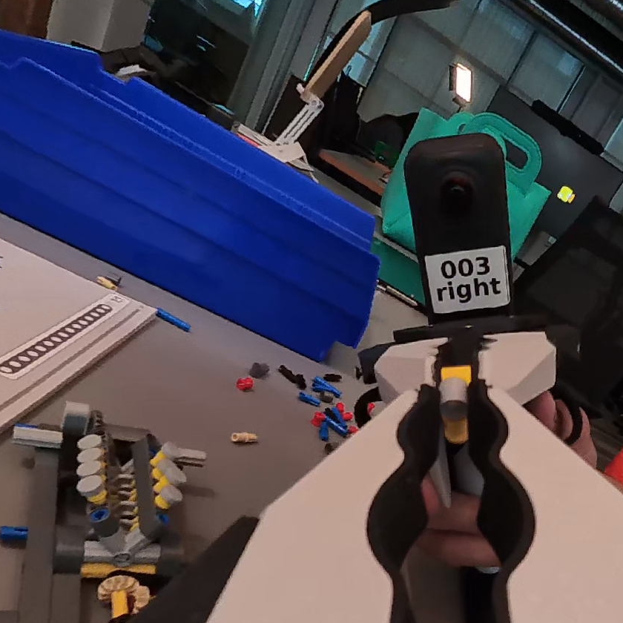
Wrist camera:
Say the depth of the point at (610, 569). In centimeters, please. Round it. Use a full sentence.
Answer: The distance from the camera to the point at (610, 569) is 7 cm.
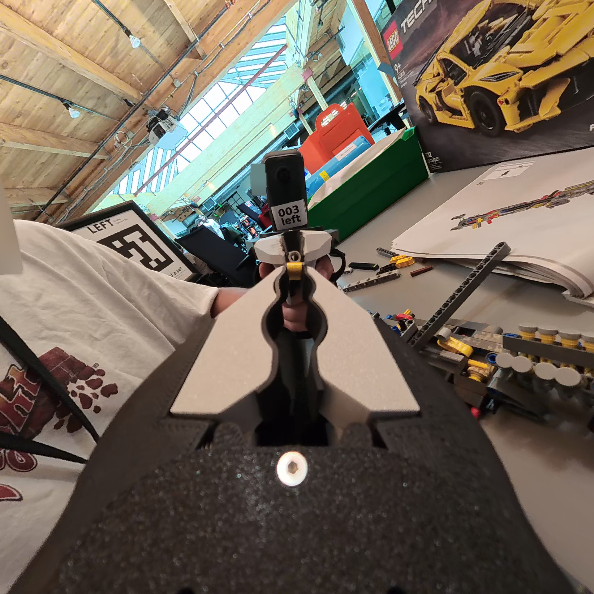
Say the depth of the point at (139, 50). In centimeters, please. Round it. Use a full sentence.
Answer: The distance from the camera to the point at (139, 50) is 347 cm.
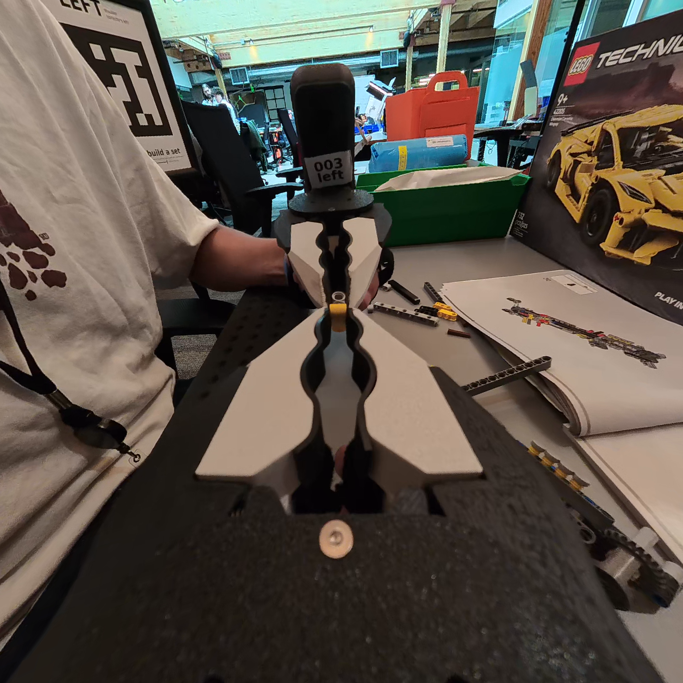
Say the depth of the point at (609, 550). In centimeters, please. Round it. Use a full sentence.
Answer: The distance from the camera to the point at (609, 550) is 14 cm.
